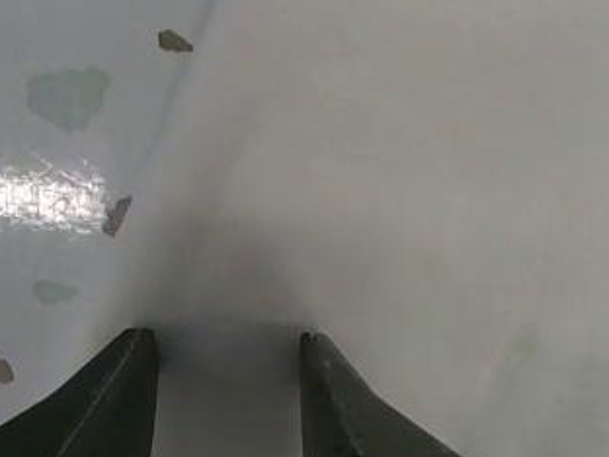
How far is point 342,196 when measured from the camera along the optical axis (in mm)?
144

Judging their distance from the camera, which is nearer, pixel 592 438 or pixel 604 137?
pixel 604 137

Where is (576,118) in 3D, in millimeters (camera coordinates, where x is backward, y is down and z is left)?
(-143, -20, -50)

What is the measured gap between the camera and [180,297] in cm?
14.9

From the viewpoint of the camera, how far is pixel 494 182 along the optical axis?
5.72 inches

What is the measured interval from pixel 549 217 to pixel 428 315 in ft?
0.098

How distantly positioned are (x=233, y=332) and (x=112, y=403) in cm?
4.9

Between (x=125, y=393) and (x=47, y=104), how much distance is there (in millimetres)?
57

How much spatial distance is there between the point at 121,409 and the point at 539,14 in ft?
0.320

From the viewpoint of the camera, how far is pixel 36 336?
150mm

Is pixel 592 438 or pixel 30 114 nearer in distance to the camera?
pixel 30 114

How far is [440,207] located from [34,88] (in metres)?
0.078

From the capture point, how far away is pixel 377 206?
0.475 ft

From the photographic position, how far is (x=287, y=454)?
0.526ft

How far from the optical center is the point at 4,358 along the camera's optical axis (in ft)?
0.494

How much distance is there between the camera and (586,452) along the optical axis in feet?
0.545

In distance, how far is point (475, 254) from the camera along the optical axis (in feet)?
0.489

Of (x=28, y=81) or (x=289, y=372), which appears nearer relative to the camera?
(x=28, y=81)

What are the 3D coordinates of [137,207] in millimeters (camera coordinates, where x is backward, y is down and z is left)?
(-143, -4, 32)

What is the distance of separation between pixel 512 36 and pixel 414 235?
40 millimetres

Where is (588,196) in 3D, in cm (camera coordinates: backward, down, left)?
(-14.8, -0.6, -5.4)
